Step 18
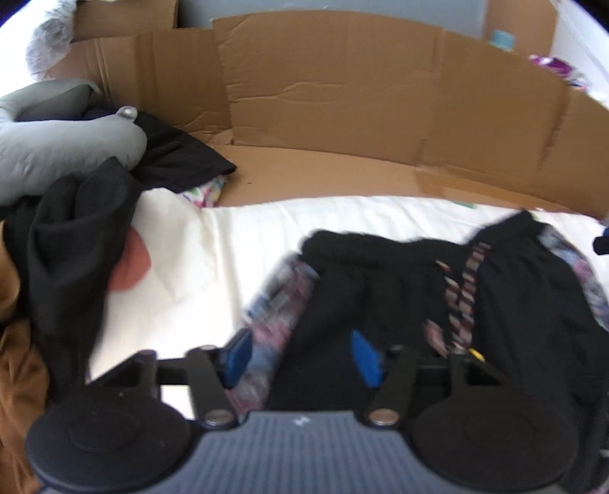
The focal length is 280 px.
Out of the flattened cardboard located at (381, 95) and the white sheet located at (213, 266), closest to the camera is the white sheet.
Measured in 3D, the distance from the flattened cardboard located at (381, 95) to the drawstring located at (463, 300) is 28.1 cm.
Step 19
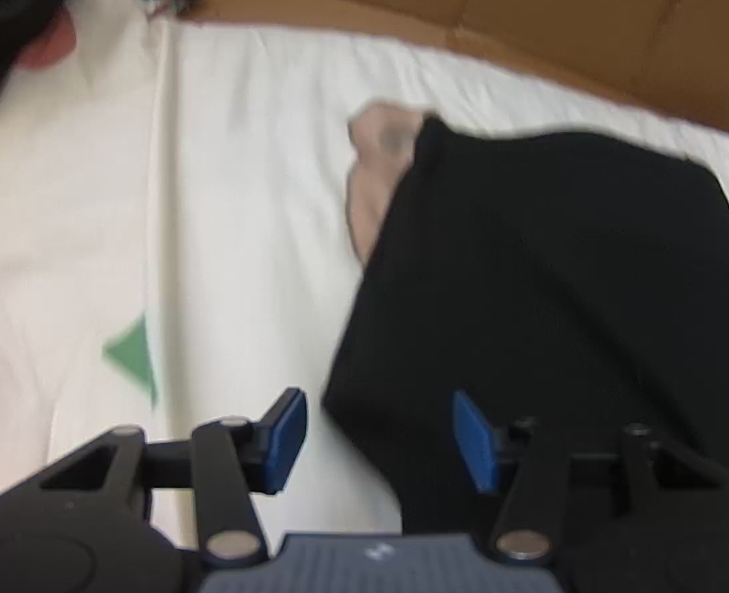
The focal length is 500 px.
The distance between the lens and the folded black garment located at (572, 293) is 24.0 cm.
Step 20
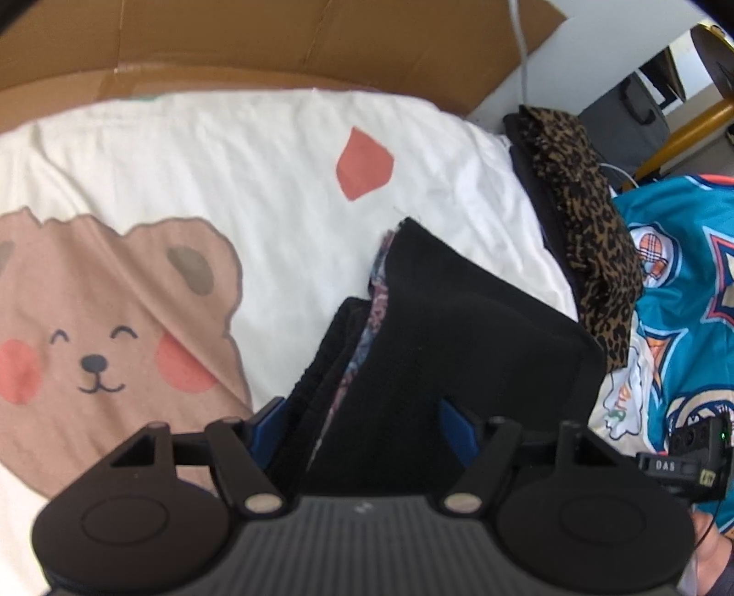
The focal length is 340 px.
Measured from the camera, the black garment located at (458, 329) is 18.0 cm away.
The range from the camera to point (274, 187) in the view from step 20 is 22.1 cm.
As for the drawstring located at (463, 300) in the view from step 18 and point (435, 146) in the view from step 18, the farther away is point (435, 146) in the view from step 18.
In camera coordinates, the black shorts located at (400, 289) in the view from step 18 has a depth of 21.6 cm.
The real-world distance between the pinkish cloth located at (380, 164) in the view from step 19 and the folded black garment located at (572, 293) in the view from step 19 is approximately 14.1 cm.
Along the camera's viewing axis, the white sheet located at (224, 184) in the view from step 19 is 26.7 cm out.
